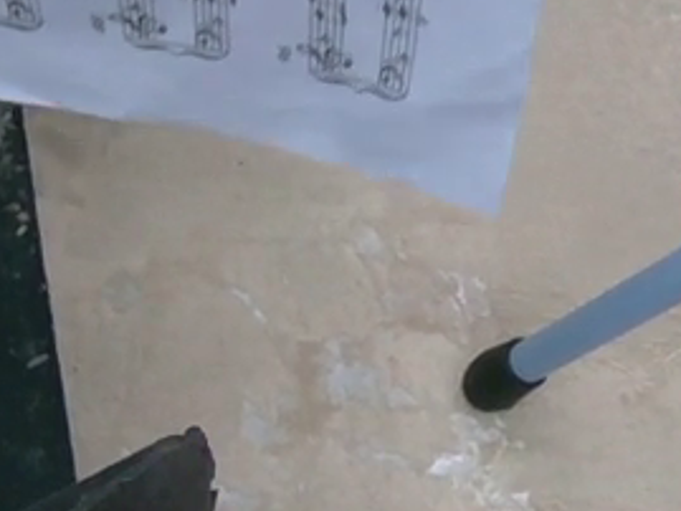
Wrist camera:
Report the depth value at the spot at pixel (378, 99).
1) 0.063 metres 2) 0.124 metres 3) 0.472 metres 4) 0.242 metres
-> 4) 0.242 metres
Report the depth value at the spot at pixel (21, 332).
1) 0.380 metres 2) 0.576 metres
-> 1) 0.380 metres
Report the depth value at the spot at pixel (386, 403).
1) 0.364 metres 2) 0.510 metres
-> 1) 0.364 metres
